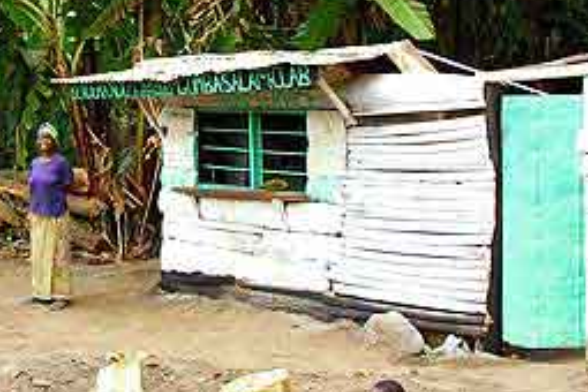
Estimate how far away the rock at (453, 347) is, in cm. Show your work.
Opposite edges: (433, 350), (471, 350)
True span: about 26.0 cm
Span in the image = 471 - 433 = 38 px
Focal length: about 1270 px
Depth = focal length * true span / span in the image = 1270 * 26.0 / 38 = 868.9 cm
